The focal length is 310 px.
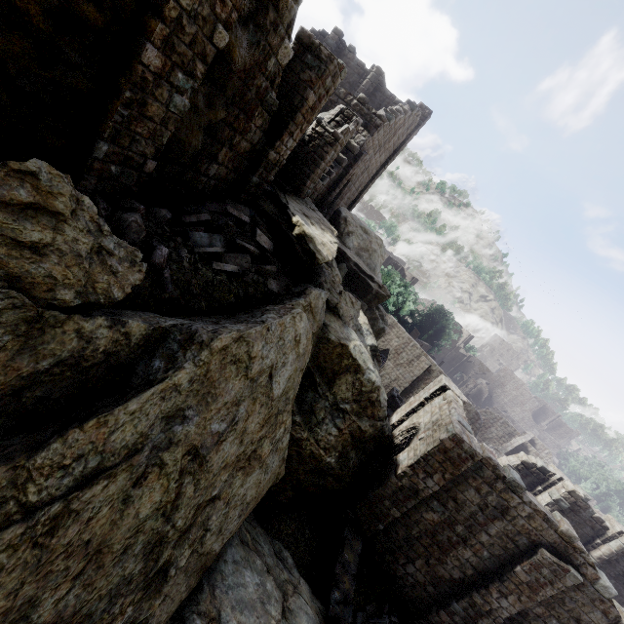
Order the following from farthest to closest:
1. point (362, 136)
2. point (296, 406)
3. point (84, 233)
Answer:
point (362, 136)
point (296, 406)
point (84, 233)

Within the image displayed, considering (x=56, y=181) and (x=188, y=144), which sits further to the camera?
(x=188, y=144)

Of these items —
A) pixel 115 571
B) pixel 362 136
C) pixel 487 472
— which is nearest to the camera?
pixel 115 571

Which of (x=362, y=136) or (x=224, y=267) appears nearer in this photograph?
(x=224, y=267)

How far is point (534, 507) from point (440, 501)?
3142mm

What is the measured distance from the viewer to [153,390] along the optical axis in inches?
175

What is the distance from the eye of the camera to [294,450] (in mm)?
10555

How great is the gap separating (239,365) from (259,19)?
6.89 metres

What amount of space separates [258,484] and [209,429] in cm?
355

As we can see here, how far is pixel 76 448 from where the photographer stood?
3.71 metres

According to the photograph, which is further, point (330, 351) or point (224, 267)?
point (330, 351)

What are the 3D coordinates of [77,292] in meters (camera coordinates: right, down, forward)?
(-2.88, -0.23, 3.84)

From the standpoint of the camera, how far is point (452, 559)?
482 inches

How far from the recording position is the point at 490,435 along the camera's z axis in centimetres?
3650

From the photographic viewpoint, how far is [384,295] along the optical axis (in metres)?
20.8

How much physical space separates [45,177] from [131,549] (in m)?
5.29

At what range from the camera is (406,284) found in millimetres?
46562

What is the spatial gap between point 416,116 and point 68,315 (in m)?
27.3

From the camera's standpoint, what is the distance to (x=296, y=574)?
9.95m

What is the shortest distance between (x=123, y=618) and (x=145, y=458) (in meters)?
2.97

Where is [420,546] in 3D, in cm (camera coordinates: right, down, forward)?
(439, 948, 1261)

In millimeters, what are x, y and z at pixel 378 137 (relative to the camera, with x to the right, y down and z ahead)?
(4238, -11043, 19797)

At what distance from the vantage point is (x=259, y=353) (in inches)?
255
